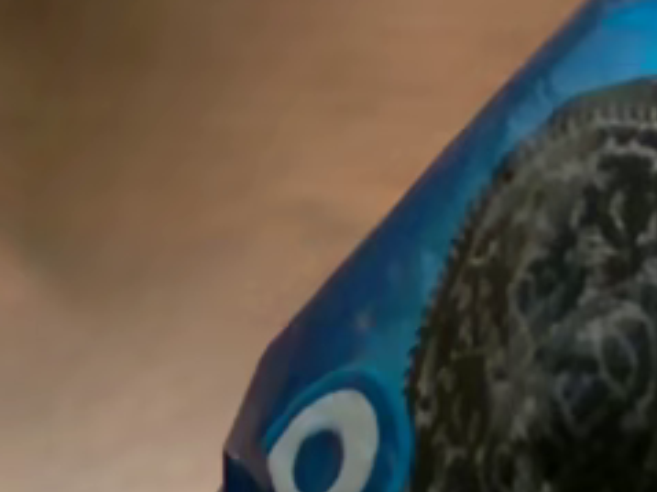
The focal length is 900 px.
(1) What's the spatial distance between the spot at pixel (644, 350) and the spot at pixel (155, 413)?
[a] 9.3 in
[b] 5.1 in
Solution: [a]
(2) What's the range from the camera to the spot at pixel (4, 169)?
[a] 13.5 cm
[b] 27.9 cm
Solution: [b]
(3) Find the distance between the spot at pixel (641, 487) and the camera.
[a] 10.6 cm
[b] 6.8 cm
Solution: [b]
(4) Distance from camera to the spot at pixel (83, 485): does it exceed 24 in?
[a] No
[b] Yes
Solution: [a]
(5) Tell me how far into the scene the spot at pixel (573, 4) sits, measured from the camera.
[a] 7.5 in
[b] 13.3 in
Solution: [b]
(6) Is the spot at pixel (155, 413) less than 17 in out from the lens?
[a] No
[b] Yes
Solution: [b]
